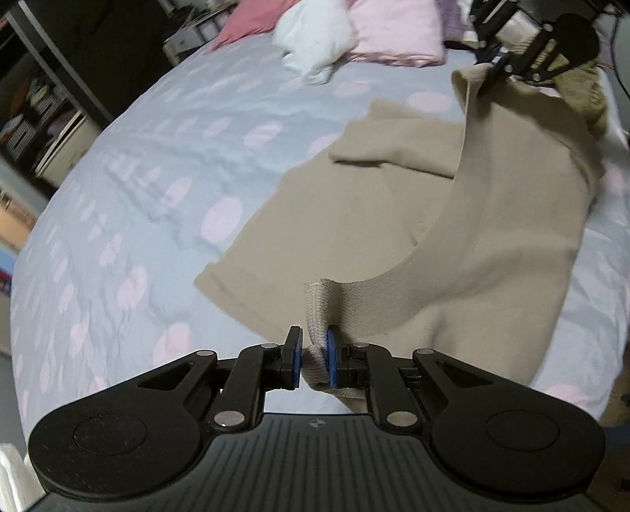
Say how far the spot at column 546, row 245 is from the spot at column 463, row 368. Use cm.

My estimate is 19.0 cm.

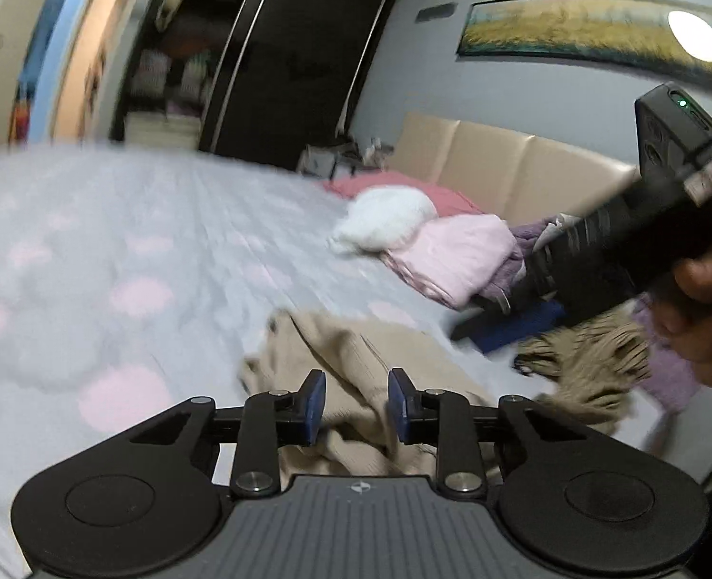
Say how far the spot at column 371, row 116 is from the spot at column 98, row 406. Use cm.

My estimate is 239.5 cm.

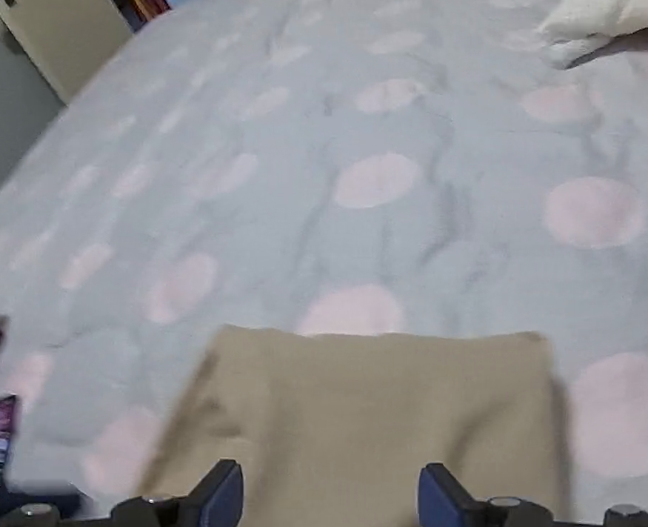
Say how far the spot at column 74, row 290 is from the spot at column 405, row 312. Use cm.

My estimate is 37.1 cm.

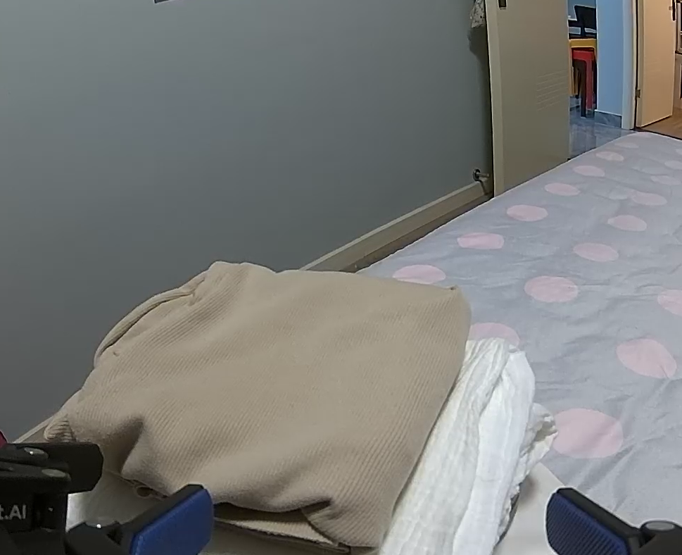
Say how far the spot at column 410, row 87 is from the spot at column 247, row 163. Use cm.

My estimate is 67.3 cm.

